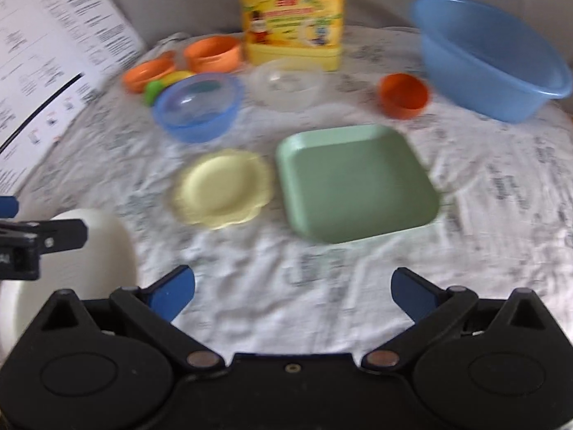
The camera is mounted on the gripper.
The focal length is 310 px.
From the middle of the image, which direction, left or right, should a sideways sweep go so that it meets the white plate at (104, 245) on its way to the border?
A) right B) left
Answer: B)
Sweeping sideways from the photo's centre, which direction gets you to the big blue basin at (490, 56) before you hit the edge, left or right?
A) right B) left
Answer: A)
